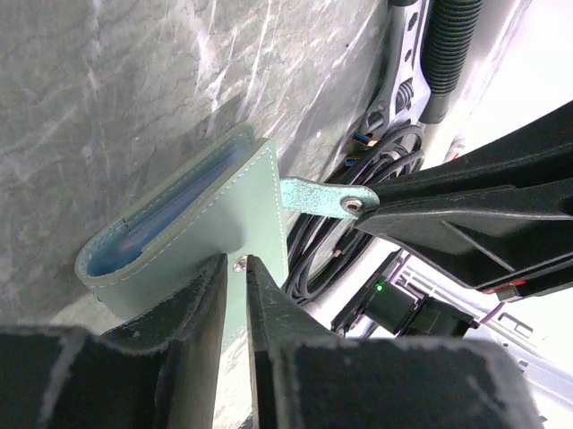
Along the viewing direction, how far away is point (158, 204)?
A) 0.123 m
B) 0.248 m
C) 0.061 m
A) 0.123 m
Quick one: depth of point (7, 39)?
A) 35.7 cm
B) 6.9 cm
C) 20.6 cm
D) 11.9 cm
B) 6.9 cm
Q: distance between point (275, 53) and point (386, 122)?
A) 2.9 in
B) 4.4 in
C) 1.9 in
B) 4.4 in
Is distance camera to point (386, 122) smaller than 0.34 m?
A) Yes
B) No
A) Yes
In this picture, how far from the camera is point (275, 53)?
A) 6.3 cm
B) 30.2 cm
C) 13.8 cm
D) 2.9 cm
C) 13.8 cm
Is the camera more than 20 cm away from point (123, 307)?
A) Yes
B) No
B) No
